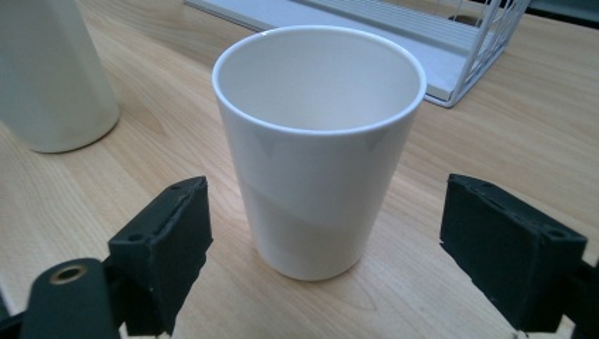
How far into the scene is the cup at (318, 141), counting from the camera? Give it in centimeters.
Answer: Maybe 8.4 centimeters.
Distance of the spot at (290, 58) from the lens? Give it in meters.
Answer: 0.133 meters.
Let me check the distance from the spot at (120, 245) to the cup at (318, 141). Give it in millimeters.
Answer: That's roughly 52 millimeters.
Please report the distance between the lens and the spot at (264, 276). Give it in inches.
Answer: The spot at (264, 276) sits about 6.3 inches away.
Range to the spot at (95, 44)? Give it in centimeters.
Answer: Its depth is about 34.4 centimeters.
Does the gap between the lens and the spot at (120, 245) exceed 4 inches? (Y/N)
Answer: N
